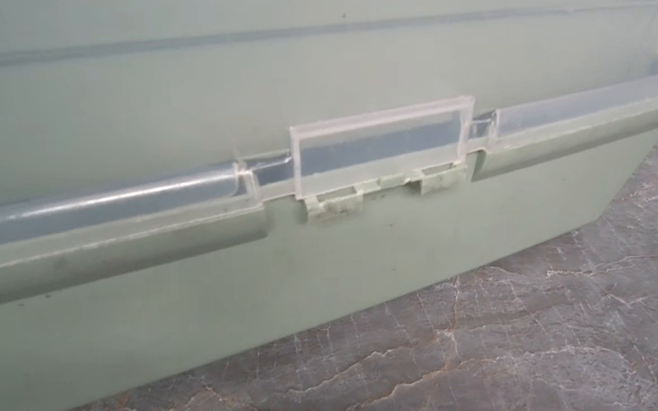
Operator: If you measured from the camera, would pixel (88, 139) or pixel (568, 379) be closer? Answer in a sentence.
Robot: It looks like pixel (88, 139) is nearer.
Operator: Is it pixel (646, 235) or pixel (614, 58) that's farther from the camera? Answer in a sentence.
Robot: My answer is pixel (646, 235).
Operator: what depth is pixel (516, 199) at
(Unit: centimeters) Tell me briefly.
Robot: Close to 19.5 cm.
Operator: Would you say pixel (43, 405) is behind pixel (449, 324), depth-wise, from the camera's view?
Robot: no
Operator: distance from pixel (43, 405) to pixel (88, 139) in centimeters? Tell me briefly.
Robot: Estimated: 12.2 cm.
